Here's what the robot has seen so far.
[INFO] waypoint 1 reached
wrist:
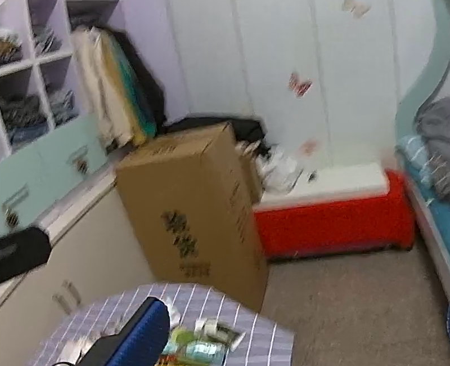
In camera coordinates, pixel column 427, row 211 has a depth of 1.22 metres.
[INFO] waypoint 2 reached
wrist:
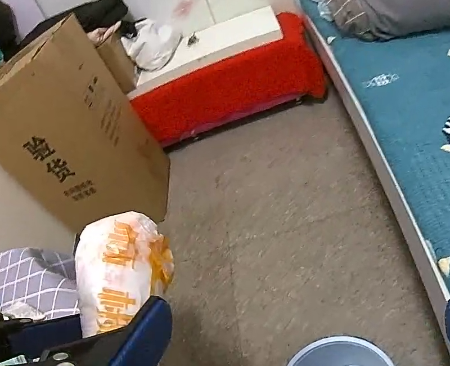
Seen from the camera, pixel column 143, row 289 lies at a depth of 0.17 metres.
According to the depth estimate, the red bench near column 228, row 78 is 1.35 metres from the camera.
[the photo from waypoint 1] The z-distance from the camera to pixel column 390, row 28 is 1.49 metres.
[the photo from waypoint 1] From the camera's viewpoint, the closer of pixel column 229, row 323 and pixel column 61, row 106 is pixel column 229, row 323.
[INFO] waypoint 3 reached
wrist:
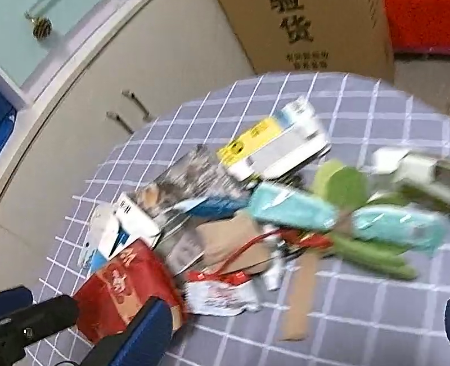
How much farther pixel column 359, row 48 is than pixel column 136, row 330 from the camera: 0.87 metres.
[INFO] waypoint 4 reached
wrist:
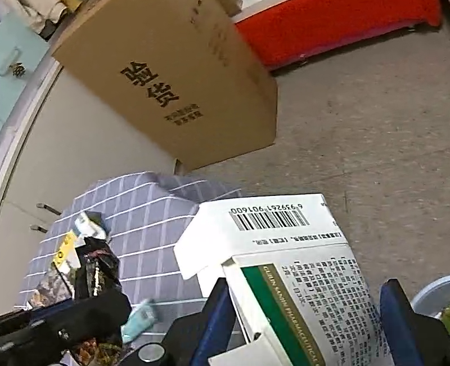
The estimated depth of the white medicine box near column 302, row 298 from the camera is 0.10 metres.
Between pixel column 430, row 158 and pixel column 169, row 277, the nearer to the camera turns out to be pixel column 169, row 277.
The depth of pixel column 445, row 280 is 0.55 metres.
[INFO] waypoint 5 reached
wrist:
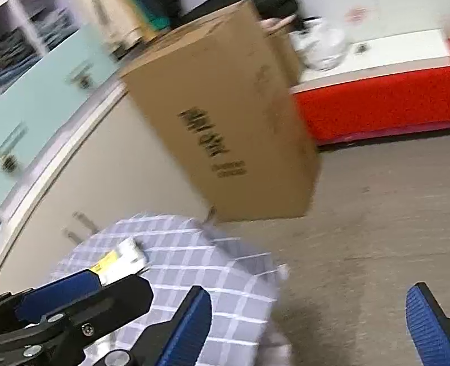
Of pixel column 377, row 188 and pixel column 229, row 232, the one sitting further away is pixel column 229, row 232.
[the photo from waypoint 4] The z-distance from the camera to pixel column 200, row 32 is 1.04 metres.
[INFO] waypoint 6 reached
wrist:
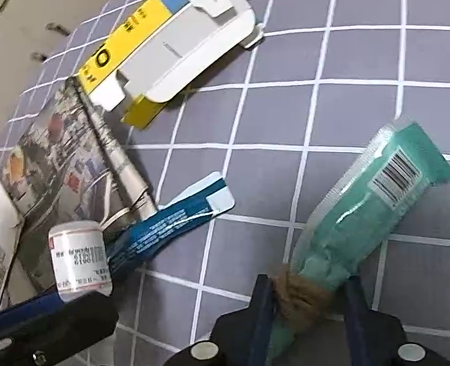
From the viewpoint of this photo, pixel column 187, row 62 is 0.17 metres away.
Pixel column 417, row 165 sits 0.11 metres from the camera.
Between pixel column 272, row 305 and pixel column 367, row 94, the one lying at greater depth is pixel column 367, row 94.
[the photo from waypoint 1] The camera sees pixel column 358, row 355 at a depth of 1.16 metres.
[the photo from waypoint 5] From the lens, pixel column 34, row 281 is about 0.89 metres away.
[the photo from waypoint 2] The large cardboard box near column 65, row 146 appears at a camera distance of 1.11 metres.
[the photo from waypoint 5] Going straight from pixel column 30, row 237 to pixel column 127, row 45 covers 0.81 metres.
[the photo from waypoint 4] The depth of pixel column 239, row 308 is 0.09 metres.
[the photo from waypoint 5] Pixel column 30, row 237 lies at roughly 0.90 metres from the camera.
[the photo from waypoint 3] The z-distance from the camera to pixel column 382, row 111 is 0.32 metres.
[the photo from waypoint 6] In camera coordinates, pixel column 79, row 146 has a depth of 0.18 metres.
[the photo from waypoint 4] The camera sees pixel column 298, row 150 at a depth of 1.27 metres.
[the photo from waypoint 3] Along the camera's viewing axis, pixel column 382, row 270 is 0.23 metres out.
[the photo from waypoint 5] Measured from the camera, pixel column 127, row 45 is 1.29 metres away.
